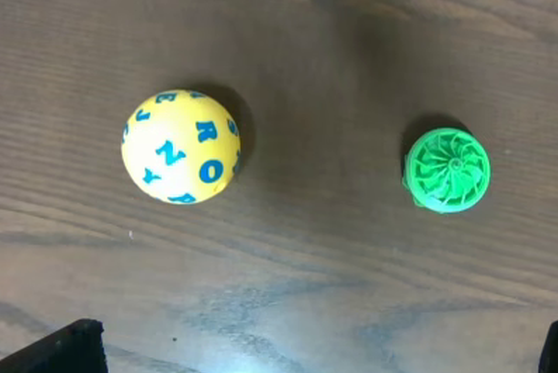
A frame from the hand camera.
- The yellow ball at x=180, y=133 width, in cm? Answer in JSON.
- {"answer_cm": 6.3}
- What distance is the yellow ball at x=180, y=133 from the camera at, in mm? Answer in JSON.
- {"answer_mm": 237}
